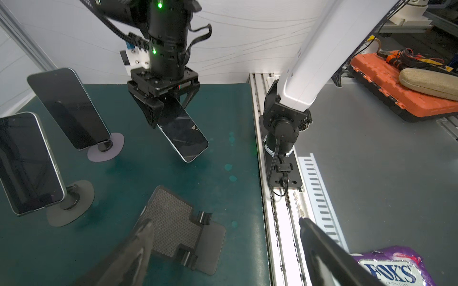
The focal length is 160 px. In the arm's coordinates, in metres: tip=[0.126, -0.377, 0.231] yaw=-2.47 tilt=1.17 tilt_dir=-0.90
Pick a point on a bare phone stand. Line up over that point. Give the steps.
Bare phone stand: pixel (173, 220)
Going straight down, the gripper lands at: (228, 262)
Offset right in the picture ≈ -0.073 m
Offset up in the picture ≈ 0.037 m
Picture right, in the arm's axes = (cos(yaw), sin(yaw)) = (cos(-2.47), sin(-2.47)) = (-0.783, -0.622)
Picture up, in the arm's axes = (-sin(yaw), cos(yaw)) = (0.622, -0.783)
Move = offset right × picture right + offset up × picture up = -0.073 × (-0.783, -0.622) + 0.037 × (0.622, -0.783) = (0.080, 0.016) m
Goal = tip + move = (0.126, -0.377) + (0.080, 0.016) = (0.206, -0.361) m
Distance to move = √(0.080² + 0.016²) = 0.082 m
Already lined up (within 0.02 m)? 0.082 ≥ 0.02, so no
